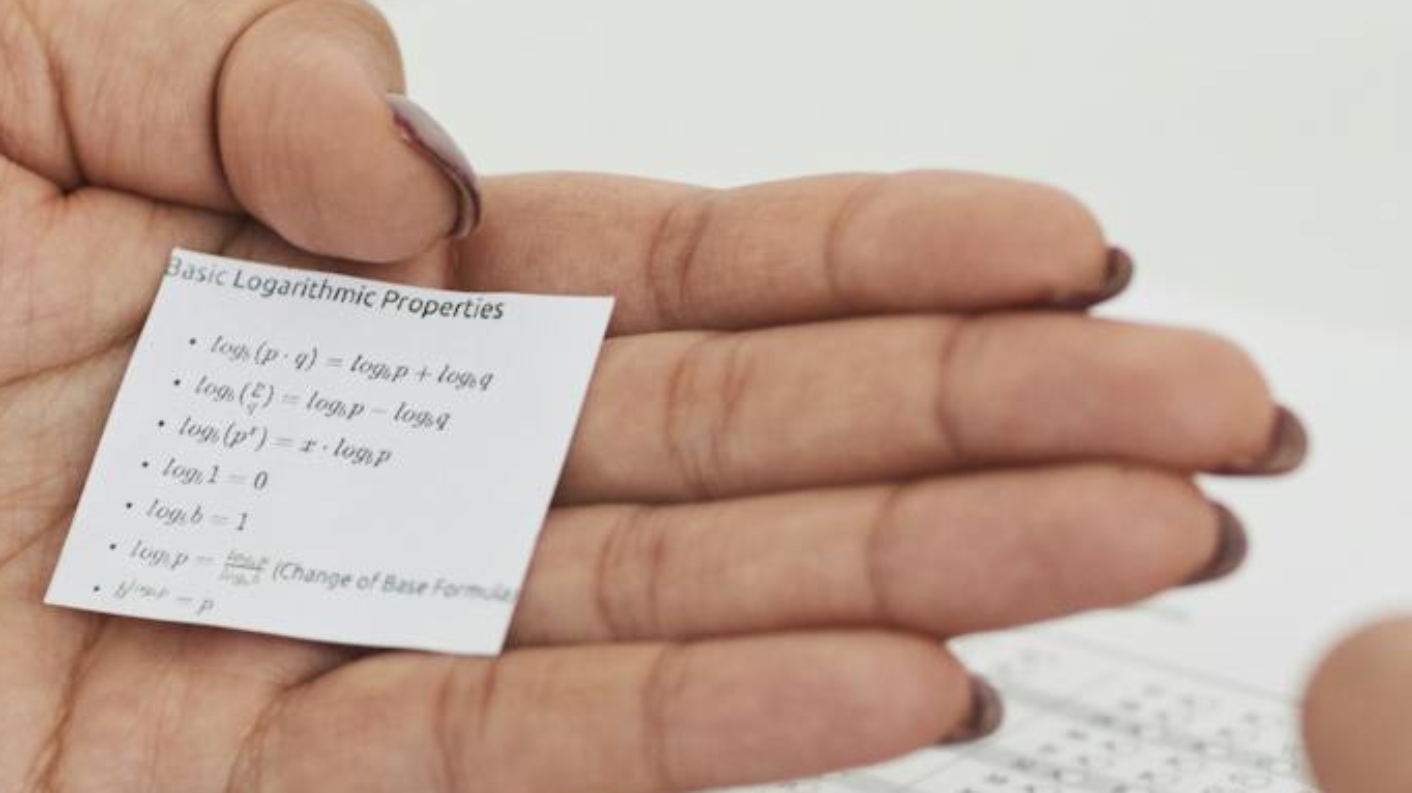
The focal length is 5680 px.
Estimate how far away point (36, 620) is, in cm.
73.2
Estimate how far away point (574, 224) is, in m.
0.74
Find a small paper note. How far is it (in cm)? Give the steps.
Position in the image: (330, 456)
Edges: (79, 508), (584, 396)
Size in the image = sqrt((584 - 79)**2 + (508 - 396)**2) = 517 px
Actual size ~ 6.6 cm
Depth = focal length * actual size / size in the image = 5680 * 6.6 / 517 = 72.5 cm
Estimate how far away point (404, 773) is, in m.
0.70
